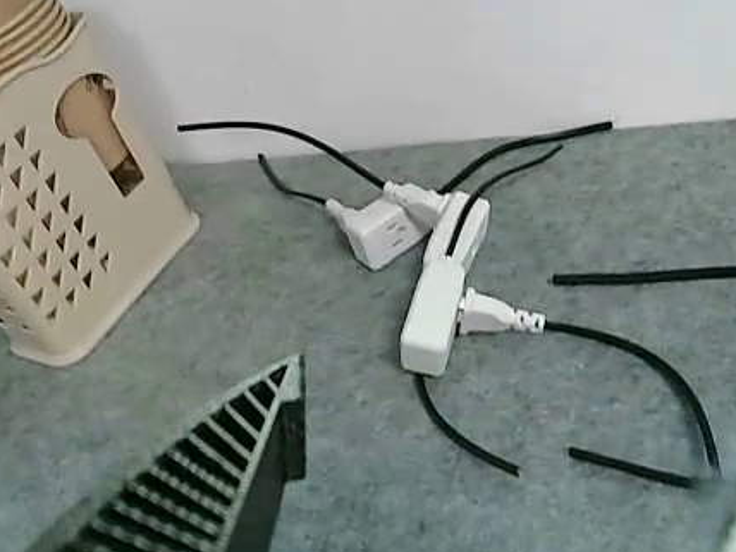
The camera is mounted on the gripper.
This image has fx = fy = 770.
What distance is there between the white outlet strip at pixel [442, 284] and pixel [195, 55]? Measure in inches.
10.9
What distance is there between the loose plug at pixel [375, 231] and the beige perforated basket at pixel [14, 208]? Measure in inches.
7.6
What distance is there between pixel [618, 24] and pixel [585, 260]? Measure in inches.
5.4
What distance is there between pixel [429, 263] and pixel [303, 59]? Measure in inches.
8.0
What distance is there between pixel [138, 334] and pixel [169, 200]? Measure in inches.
3.8
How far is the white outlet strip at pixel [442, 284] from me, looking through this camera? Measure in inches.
14.2
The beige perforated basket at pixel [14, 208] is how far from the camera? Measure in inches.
16.0
